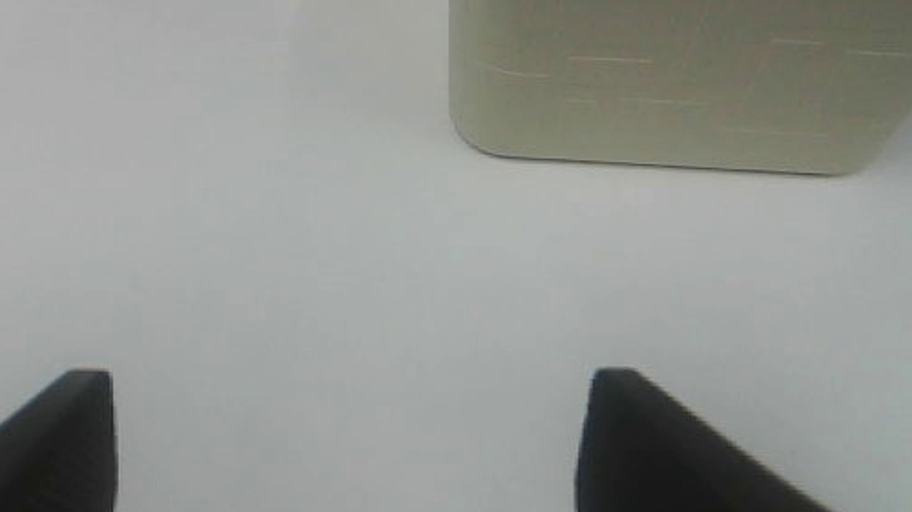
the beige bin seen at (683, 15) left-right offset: right: 14.2 cm
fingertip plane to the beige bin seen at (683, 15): 27.2 cm
